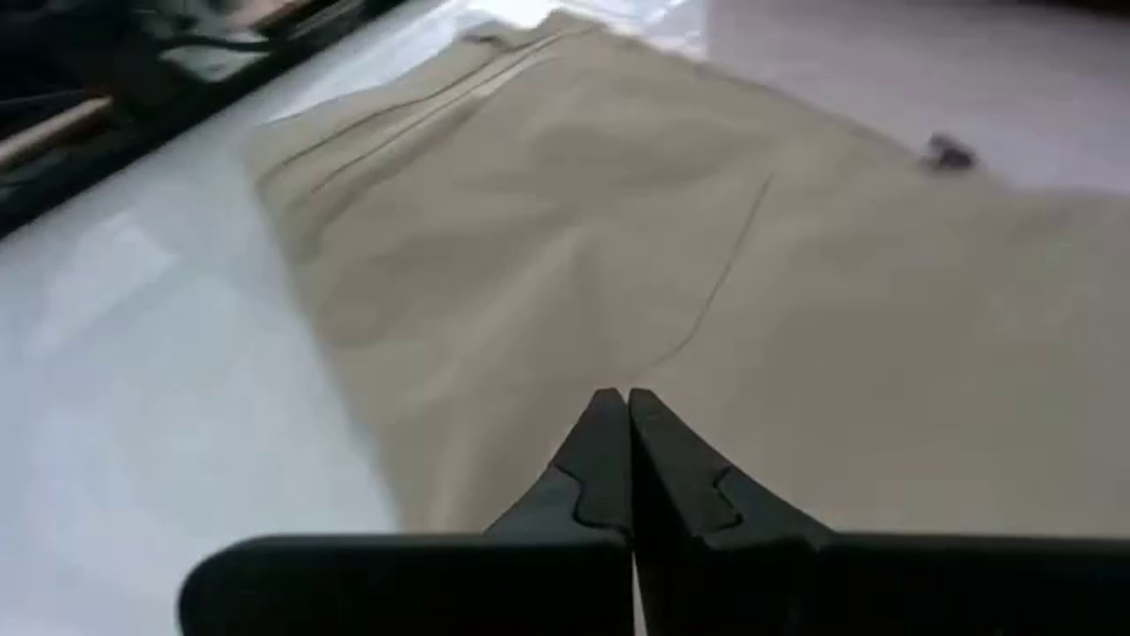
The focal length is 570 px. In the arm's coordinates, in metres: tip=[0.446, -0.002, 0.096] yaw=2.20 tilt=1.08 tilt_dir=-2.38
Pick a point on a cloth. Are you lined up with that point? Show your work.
Cloth: at (578, 219)
Going straight down, the gripper lands at: (673, 561)
Offset right in the image ≈ -0.026 m
Offset up in the image ≈ 0.153 m
Image right, in the arm's axes = (cos(yaw), sin(yaw)) = (cos(2.20), sin(2.20)) = (-0.589, 0.808)
Image up, in the arm's axes = (-sin(yaw), cos(yaw)) = (-0.808, -0.589)
Move = offset right × image right + offset up × image up = -0.026 × (-0.589, 0.808) + 0.153 × (-0.808, -0.589) = (-0.108, -0.111) m
Target = tip + move = (0.446, -0.002) + (-0.108, -0.111) = (0.338, -0.113) m
Distance to move = √((-0.108)² + (-0.111)²) = 0.155 m
Lined up (within 0.02 m)? 0.155 ≥ 0.02, so no
